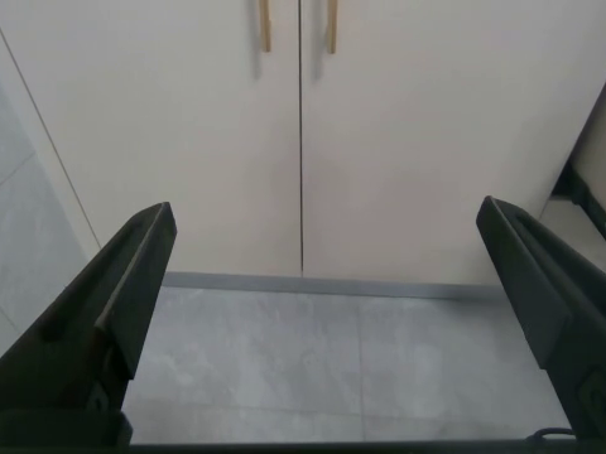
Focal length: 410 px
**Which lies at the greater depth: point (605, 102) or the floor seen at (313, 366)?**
The floor seen at (313, 366).

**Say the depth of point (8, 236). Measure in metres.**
About 0.632 m.

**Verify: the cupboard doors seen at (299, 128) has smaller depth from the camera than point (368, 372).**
Yes.

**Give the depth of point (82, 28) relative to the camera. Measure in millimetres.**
About 543 mm.

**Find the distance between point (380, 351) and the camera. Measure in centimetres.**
About 86.7 cm.

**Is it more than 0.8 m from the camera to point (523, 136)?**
No.

